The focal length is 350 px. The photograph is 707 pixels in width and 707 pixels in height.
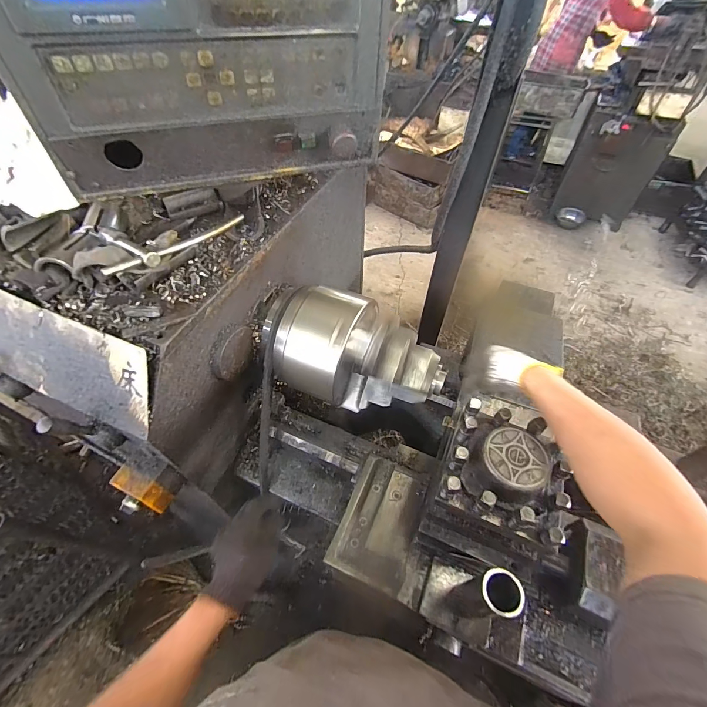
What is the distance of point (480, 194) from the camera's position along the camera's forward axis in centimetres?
89.5

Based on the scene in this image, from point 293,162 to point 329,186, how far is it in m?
0.20

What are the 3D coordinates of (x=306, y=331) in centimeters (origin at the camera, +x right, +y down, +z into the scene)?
(-7.6, -3.6, 57.1)

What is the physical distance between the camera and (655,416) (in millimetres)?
1466

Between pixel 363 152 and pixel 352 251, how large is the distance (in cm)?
42.3

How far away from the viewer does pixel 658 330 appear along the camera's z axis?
1.92 metres

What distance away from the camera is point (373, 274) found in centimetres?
221.2

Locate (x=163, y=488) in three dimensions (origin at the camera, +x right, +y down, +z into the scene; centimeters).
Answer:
(-31.4, 22.4, 58.2)

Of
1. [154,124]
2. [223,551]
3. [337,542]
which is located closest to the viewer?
[154,124]

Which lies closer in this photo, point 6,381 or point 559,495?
point 559,495

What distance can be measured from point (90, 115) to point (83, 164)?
0.194ft

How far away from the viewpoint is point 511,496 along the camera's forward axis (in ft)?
1.44

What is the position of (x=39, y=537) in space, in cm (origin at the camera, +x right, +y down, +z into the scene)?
(-104.1, 60.9, 116.9)

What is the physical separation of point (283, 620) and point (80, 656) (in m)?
0.63

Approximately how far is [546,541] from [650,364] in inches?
70.58

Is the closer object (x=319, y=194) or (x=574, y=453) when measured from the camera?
(x=574, y=453)

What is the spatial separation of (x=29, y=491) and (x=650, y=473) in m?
1.67

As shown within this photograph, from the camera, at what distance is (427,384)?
0.58 m

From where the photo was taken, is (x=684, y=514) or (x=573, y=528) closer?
(x=684, y=514)

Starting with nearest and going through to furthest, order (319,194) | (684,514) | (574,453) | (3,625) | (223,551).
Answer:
(684,514) → (574,453) → (223,551) → (319,194) → (3,625)

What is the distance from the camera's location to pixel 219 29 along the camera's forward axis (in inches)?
15.89

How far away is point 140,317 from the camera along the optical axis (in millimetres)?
478

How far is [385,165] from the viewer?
241.2cm
